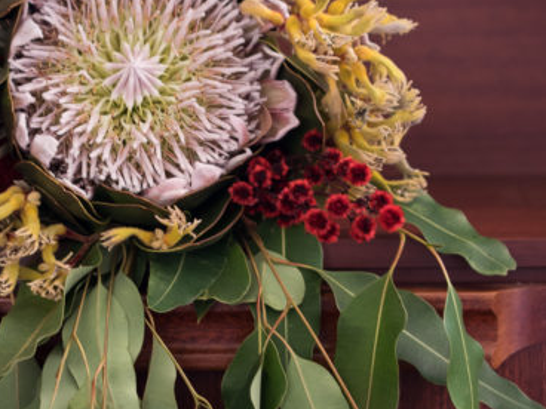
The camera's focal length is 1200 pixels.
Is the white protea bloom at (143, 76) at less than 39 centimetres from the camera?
no
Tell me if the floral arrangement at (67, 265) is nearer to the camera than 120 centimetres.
yes
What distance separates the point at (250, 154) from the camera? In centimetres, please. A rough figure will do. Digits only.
62
